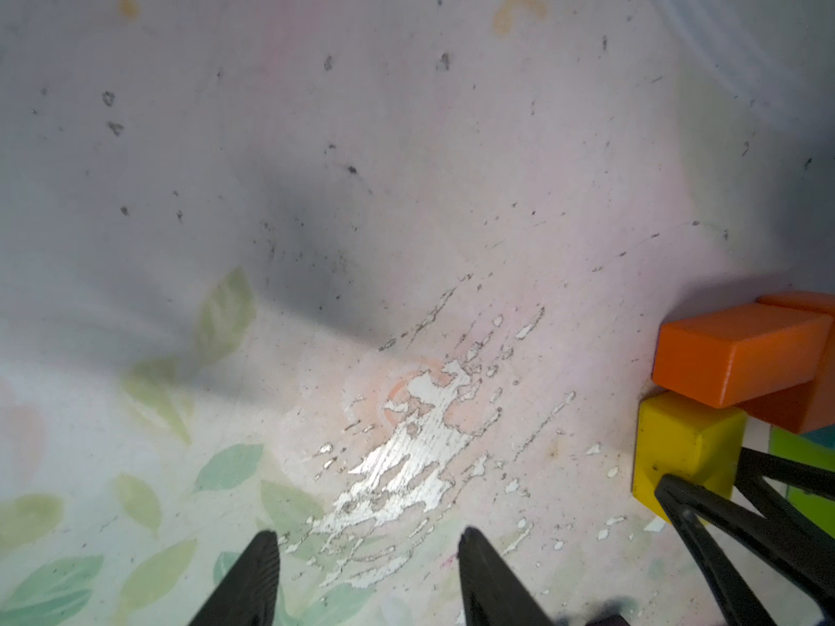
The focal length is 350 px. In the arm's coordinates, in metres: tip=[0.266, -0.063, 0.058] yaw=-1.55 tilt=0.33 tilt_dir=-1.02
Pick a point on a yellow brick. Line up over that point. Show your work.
Yellow brick: at (689, 435)
Spot straight below the gripper: (336, 431)
Gap right in the picture ≈ 0.159 m
Gap up in the picture ≈ -0.016 m
Picture right, in the arm's axes = (cos(yaw), sin(yaw)) = (cos(-1.55), sin(-1.55)) = (0.021, -1.000)
Picture up, in the arm's axes = (-sin(yaw), cos(yaw)) = (1.000, 0.021)
Move = gap right × picture right + gap up × picture up = 0.159 × (0.021, -1.000) + (-0.016) × (1.000, 0.021) = (-0.013, -0.159) m
Goal = tip + move = (0.266, -0.063) + (-0.013, -0.159) = (0.253, -0.222) m
Length of the move = √((-0.013)² + (-0.159)²) = 0.160 m
Lined up before moving (within 0.02 m)? 0.160 ≥ 0.02, so no
